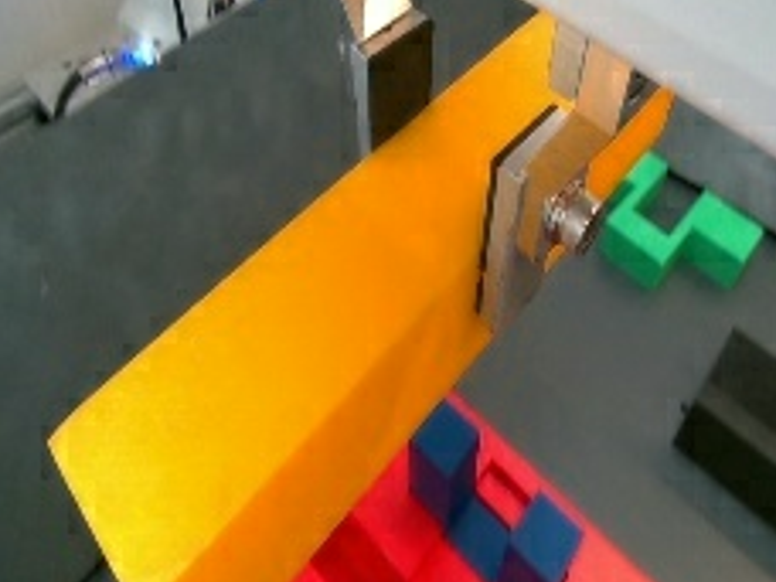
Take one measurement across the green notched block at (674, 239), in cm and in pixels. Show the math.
Real size ≈ 10.1 cm
Edge pixels: (643, 286), (706, 193)
Size in the image = √((706 - 643)² + (286 - 193)²) = 112 px
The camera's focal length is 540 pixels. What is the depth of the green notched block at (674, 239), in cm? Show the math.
Distance from the camera = focal length · real size / size in the image = 540 · 10.1 / 112 = 48.7 cm
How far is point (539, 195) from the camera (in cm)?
12.0
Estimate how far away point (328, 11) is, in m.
0.477
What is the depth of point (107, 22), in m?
0.806
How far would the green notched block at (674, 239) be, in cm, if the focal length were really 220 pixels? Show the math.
Distance from the camera = focal length · real size / size in the image = 220 · 10.1 / 112 = 19.8 cm
